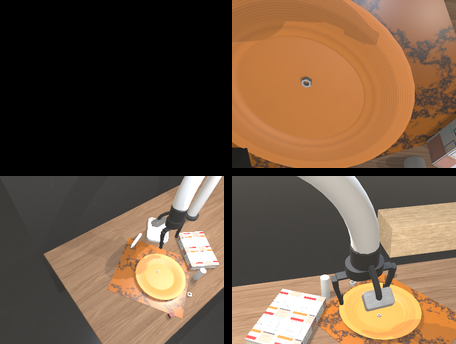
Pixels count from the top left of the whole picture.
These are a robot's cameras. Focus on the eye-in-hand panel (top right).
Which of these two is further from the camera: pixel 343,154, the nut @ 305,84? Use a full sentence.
Between the nut @ 305,84 and pixel 343,154, the one that lies farther from the camera is pixel 343,154.
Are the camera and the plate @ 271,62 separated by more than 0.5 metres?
No.
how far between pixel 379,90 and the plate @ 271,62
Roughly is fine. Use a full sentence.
From pixel 379,90 to the plate @ 271,62 it is 0.11 metres.
